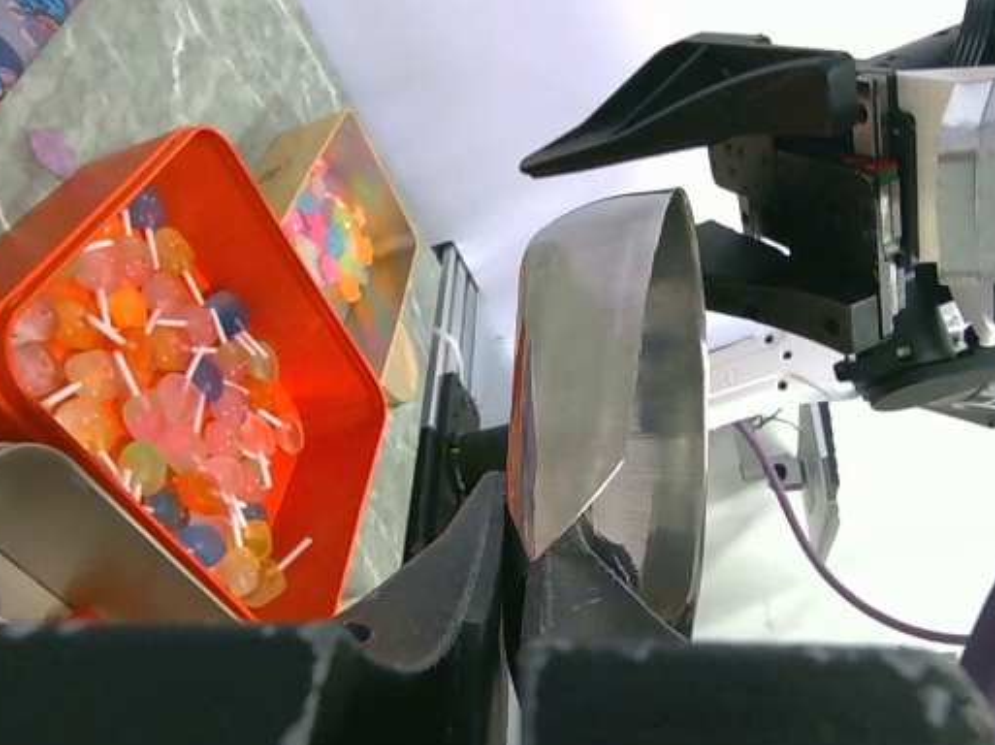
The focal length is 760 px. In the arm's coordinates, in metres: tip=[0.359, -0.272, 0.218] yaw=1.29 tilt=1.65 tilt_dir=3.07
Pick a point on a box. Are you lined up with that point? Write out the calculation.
Box: pixel (313, 158)
Going straight down, the gripper lands: left of the image
Gap right in the image ≈ -0.001 m
Gap up in the image ≈ 0.347 m
Image right, in the arm's axes = (cos(yaw), sin(yaw)) = (cos(1.29), sin(1.29)) = (0.277, 0.961)
Image up, in the arm's axes = (-sin(yaw), cos(yaw)) = (-0.961, 0.277)
Move = gap right × image right + gap up × image up = -0.001 × (0.277, 0.961) + 0.347 × (-0.961, 0.277) = (-0.334, 0.095) m
New position = tip + move = (0.359, -0.272) + (-0.334, 0.095) = (0.025, -0.177) m
Length of the move = √((-0.334)² + 0.095²) = 0.347 m
Lined up (within 0.02 m)? 0.347 ≥ 0.02, so no
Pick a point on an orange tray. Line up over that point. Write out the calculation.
Orange tray: pixel (196, 169)
Going straight down, the gripper lands: left of the image
Gap right in the image ≈ -0.039 m (as if seen from straight overhead; perspective puts the point's pixel right of the landing spot)
Gap up in the image ≈ 0.242 m
Image right, in the arm's axes = (cos(yaw), sin(yaw)) = (cos(1.29), sin(1.29)) = (0.277, 0.961)
Image up, in the arm's axes = (-sin(yaw), cos(yaw)) = (-0.961, 0.277)
Move = gap right × image right + gap up × image up = -0.039 × (0.277, 0.961) + 0.242 × (-0.961, 0.277) = (-0.243, 0.030) m
New position = tip + move = (0.359, -0.272) + (-0.243, 0.030) = (0.116, -0.242) m
Length of the move = √((-0.243)² + 0.030²) = 0.245 m
Lined up to begin with (within 0.02 m)? 0.245 ≥ 0.02, so no
